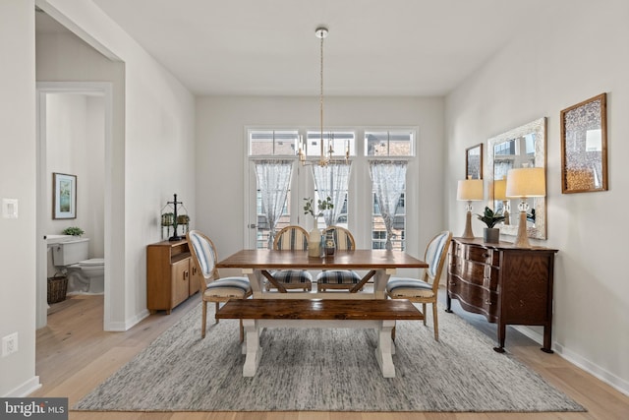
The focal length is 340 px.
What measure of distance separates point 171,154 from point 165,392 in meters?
3.14

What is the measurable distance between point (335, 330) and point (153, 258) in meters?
2.16

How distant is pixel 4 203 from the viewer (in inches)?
80.5

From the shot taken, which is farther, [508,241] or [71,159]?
[71,159]

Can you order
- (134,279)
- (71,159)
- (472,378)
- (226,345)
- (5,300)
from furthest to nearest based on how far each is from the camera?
(71,159)
(134,279)
(226,345)
(472,378)
(5,300)

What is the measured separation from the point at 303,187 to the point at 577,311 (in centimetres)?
374

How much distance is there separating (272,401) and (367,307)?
92cm

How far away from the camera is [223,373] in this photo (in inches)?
97.6

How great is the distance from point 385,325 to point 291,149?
3.58 metres

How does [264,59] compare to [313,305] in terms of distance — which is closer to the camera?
[313,305]

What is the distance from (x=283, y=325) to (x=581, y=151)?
2.66 metres

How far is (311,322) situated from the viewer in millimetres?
2488

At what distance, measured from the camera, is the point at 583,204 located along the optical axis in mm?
2613

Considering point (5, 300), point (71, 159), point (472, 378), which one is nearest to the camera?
point (5, 300)

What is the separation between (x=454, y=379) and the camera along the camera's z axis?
7.90 feet

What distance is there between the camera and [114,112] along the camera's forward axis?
3.36 m

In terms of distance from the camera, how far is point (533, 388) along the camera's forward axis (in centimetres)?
228

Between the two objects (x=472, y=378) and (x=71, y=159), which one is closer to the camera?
(x=472, y=378)

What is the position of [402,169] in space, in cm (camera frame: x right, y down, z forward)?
(140, -64, 534)

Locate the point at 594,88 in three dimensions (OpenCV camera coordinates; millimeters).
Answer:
(2093, -912, 2518)

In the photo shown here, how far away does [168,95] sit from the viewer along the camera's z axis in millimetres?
4422

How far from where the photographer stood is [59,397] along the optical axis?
215cm

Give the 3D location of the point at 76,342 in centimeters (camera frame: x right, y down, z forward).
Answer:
(-216, 120, 304)
